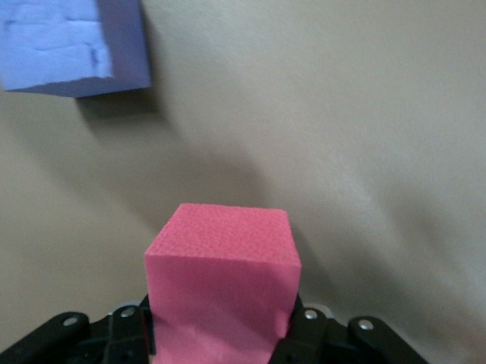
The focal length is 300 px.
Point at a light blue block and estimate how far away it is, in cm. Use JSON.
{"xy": [73, 48], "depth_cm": 14.4}
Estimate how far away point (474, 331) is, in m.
0.225
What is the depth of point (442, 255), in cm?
21.4
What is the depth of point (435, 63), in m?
0.187
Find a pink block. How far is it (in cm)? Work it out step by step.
Pixel: (223, 263)
Edge pixels: (148, 283), (298, 283)
Apparent size = 298 − 148 = 150 px
Real size ≈ 5.8 cm
Depth = focal length × real size ÷ apparent size = 300 × 5.8 ÷ 150 = 11.6 cm
